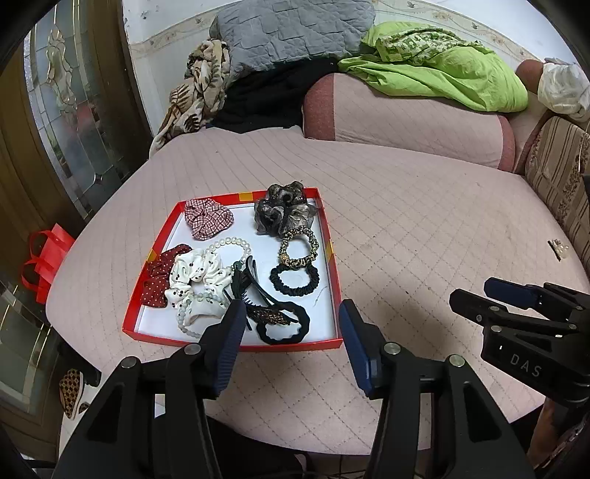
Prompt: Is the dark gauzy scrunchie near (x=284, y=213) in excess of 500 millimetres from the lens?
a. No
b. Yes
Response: a

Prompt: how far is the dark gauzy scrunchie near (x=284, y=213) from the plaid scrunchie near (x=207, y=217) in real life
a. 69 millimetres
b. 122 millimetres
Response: b

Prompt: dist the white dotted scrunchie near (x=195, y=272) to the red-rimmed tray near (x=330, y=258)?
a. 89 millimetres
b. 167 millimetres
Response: b

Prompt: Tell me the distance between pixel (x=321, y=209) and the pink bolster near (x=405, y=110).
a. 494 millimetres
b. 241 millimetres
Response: a

